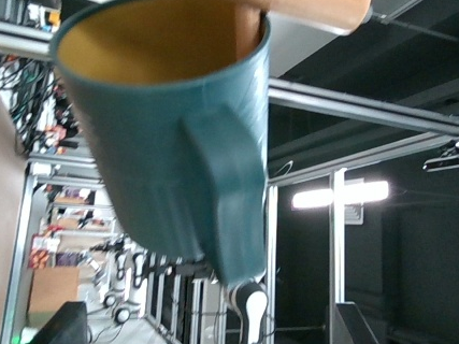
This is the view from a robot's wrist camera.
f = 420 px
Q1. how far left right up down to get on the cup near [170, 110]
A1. Left 13 millimeters, up 78 millimeters

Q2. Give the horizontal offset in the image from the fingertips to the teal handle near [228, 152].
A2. Right 7 millimeters

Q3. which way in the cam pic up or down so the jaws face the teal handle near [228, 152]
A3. Up

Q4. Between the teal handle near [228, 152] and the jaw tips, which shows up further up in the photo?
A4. The teal handle near [228, 152]

